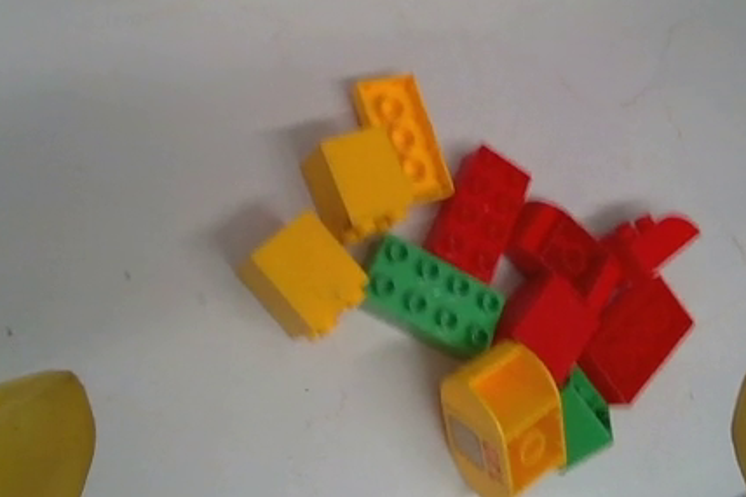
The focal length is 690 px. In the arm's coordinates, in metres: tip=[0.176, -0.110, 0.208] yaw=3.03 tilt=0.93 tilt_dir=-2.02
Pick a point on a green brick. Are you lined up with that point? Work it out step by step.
Green brick: at (417, 290)
Where the gripper would land, going straight down: (201, 430)
Gap right in the image ≈ 0.082 m
Gap up in the image ≈ 0.057 m
Image right, in the arm's axes = (cos(yaw), sin(yaw)) = (cos(3.03), sin(3.03)) = (-0.994, 0.111)
Image up, in the arm's axes = (-sin(yaw), cos(yaw)) = (-0.111, -0.994)
Move = gap right · image right + gap up · image up = 0.082 · (-0.994, 0.111) + 0.057 · (-0.111, -0.994) = (-0.088, -0.048) m
Goal = tip + move = (0.176, -0.110) + (-0.088, -0.048) = (0.088, -0.158) m
Distance to move = √((-0.088)² + (-0.048)²) = 0.100 m
Lined up (within 0.02 m)? 0.100 ≥ 0.02, so no
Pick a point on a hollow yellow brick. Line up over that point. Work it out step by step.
Hollow yellow brick: at (389, 100)
Where the gripper would land, going straight down: (201, 430)
Gap right in the image ≈ 0.072 m
Gap up in the image ≈ 0.149 m
Image right, in the arm's axes = (cos(yaw), sin(yaw)) = (cos(3.03), sin(3.03)) = (-0.994, 0.111)
Image up, in the arm's axes = (-sin(yaw), cos(yaw)) = (-0.111, -0.994)
Move = gap right · image right + gap up · image up = 0.072 · (-0.994, 0.111) + 0.149 · (-0.111, -0.994) = (-0.088, -0.140) m
Goal = tip + move = (0.176, -0.110) + (-0.088, -0.140) = (0.088, -0.250) m
Distance to move = √((-0.088)² + (-0.140)²) = 0.165 m
Lined up before the move (within 0.02 m)? 0.165 ≥ 0.02, so no
